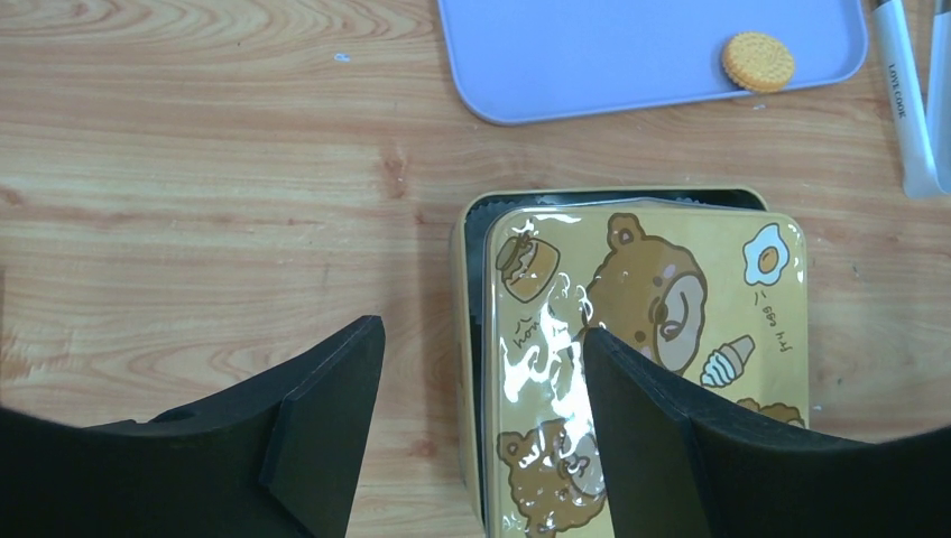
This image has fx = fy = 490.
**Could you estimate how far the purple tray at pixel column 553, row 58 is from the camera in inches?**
12.6

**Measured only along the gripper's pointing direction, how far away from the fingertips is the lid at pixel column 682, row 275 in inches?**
3.2

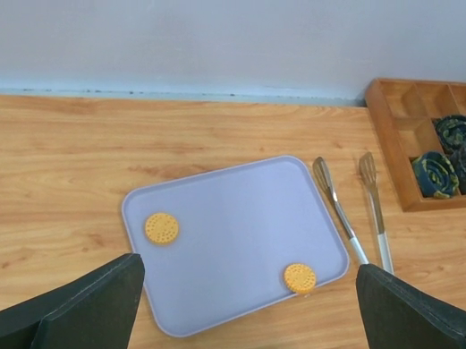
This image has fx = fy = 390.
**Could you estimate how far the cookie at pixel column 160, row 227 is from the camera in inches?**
21.6

